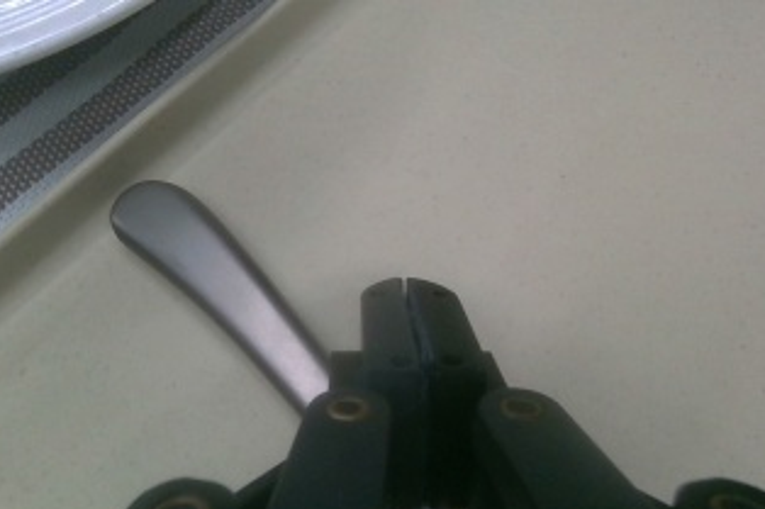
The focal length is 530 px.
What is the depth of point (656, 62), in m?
0.136
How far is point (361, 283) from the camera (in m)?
0.119
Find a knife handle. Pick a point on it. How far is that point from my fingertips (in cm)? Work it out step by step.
Where the fingertips would meet: at (398, 327), depth ≈ 11.4 cm
Knife handle: at (205, 271), depth ≈ 11.3 cm
Ahead = object depth - fingertip depth = 11.3 - 11.4 = -0.1 cm
Right of the fingertips ≈ -4.1 cm
Down from the fingertips ≈ -1.2 cm
Total distance = √(ahead² + right² + down²) = √((-0.1)² + (-4.1)² + (-1.2)²) = 4.3 cm
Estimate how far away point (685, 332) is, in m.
0.114
